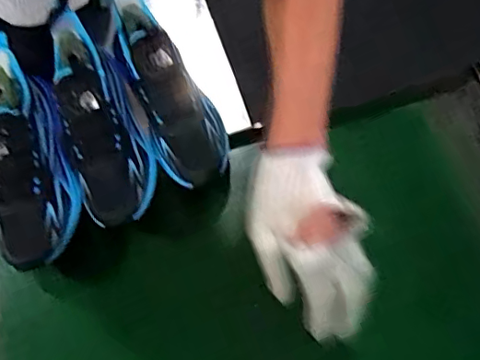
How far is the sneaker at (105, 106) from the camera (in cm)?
59.2
